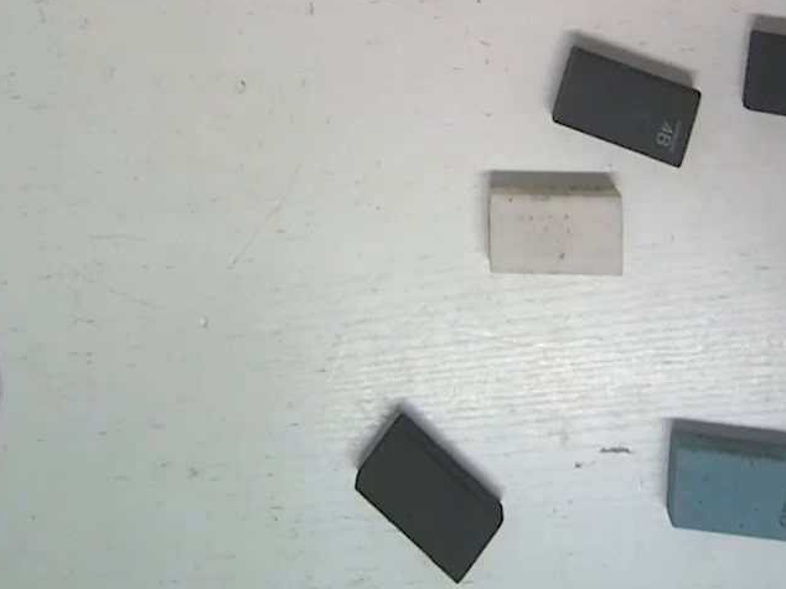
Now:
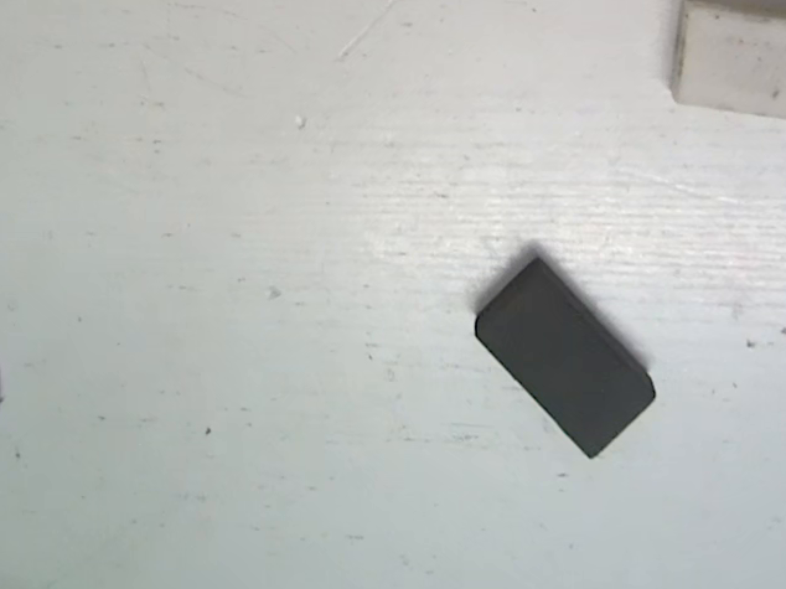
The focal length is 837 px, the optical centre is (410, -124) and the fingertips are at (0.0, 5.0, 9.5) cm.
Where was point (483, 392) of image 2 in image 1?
[369, 537]
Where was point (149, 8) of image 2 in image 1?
[77, 242]
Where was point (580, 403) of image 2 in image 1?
[445, 536]
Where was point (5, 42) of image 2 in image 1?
out of view
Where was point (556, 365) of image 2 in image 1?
[422, 505]
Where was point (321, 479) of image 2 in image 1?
out of view
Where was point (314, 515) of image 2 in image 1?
out of view
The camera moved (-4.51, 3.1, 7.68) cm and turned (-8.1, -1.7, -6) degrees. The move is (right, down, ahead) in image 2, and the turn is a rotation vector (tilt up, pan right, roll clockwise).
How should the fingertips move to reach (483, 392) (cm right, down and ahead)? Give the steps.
In image 1: (369, 537)
Lens distortion: small
With the camera's turn undone = (369, 537) rotated by (8.1, 1.7, 6) degrees = (340, 357)
Parallax in x = 340 − 483 = -143 px
Pixels from centre = 340 − 410 = -70 px
Depth = (focal length × move right − pixels from centre × move ahead) ÷ parallax = (837 × (-4.51) − (-70) × 7.68) ÷ (-143) = (-3774.87 − (-537.6)) ÷ (-143) = -3237.27 ÷ (-143) = 22.6 cm
Right of the camera ≈ 2.0 cm
Down from the camera ≈ 13.1 cm
Offset = (right, down, depth) − fingertips = (2.0, 13.1, 22.6) − (0.0, 5.0, 9.5) = (2.0, 8.1, 13.1) cm
Would closing now pinch that exact spot? no
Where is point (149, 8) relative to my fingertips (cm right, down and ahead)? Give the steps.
In image 1: (77, 242)
Lens distortion: small, but non-square pixels can throw off triangulation
Depth by eye ≈ 23.5 cm
Right of the camera ≈ -7.3 cm
Down from the camera ≈ 3.5 cm
Offset = (right, down, depth) − fingertips = (-7.3, 3.5, 23.5) − (0.0, 5.0, 9.5) = (-7.3, -1.5, 14.0) cm
Would closing now pinch that exact spot? no
